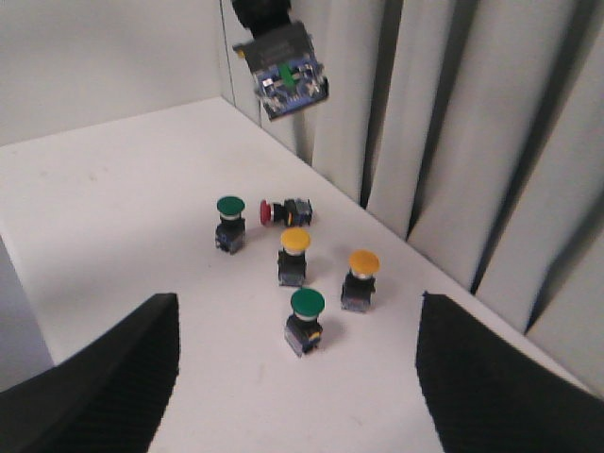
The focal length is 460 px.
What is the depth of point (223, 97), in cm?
101.5
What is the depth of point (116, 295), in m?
0.59
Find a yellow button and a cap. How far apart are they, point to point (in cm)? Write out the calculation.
Yellow button: at (294, 238), depth ≈ 59.0 cm
Cap: at (307, 301), depth ≈ 51.9 cm
Gap across the image ≈ 6.9 cm
Depth gap = 59.0 - 51.9 = 7.1 cm
Total distance = √(gap across the image² + depth gap²) = √(6.9² + 7.1²) = 9.9 cm
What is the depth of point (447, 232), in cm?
64.2
